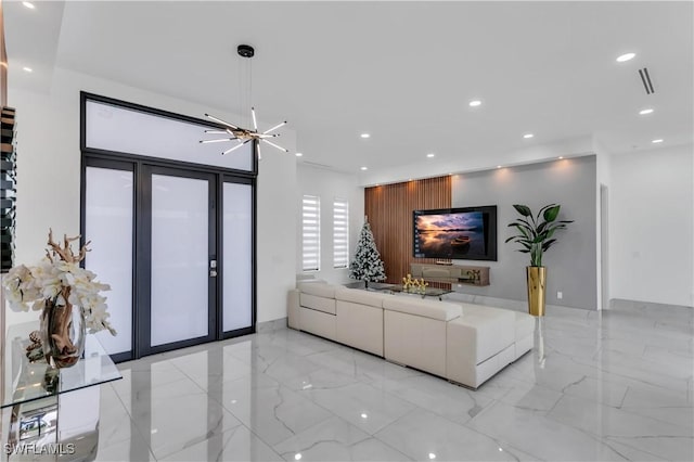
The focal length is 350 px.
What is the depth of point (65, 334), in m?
1.763
